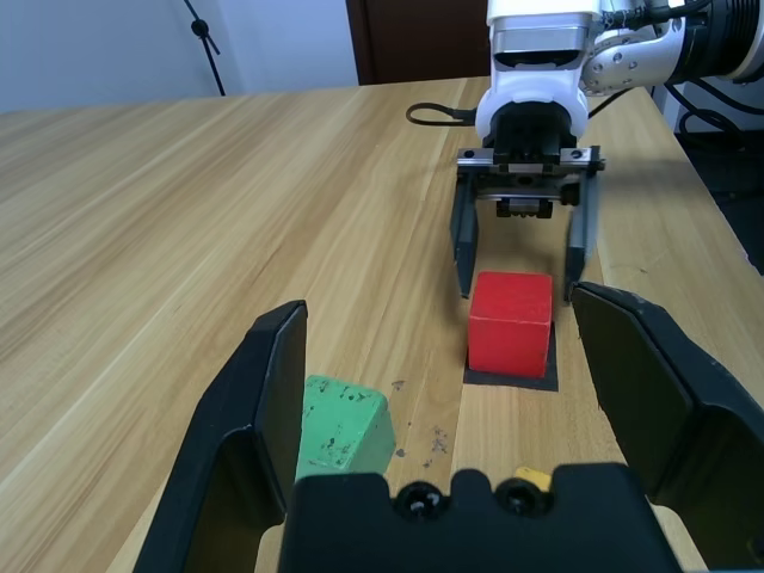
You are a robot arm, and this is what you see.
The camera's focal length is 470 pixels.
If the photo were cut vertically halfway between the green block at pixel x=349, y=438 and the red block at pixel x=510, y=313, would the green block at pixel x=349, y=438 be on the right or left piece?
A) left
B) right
A
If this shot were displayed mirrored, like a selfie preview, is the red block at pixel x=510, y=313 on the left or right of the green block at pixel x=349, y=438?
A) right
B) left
B
